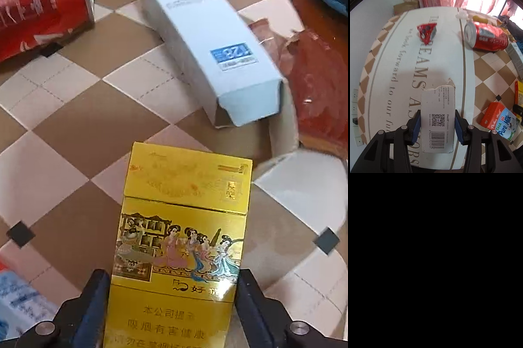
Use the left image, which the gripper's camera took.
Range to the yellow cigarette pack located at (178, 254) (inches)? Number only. 4.2
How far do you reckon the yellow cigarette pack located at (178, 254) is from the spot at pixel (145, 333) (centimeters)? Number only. 3.8
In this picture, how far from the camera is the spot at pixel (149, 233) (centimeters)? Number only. 10.9
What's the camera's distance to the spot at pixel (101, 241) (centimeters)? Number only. 13.2
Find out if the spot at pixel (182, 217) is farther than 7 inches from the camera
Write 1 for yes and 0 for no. 0
